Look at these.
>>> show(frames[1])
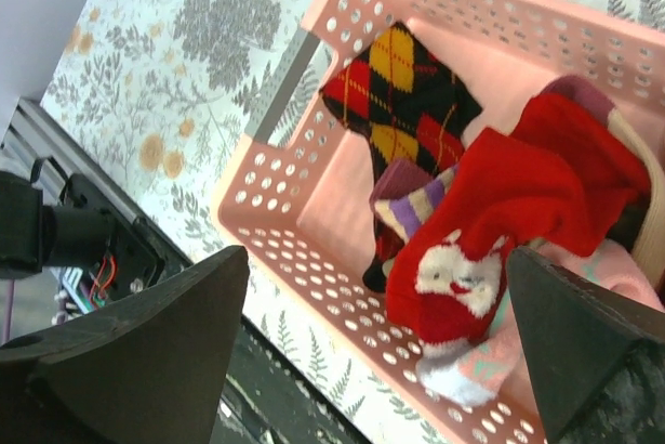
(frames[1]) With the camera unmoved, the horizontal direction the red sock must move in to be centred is left.
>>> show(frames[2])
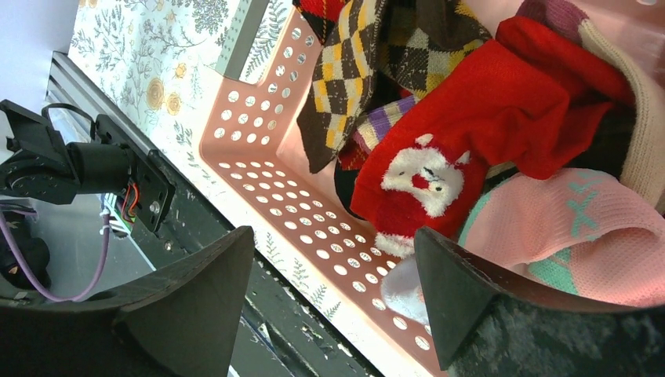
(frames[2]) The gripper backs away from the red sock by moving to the left.
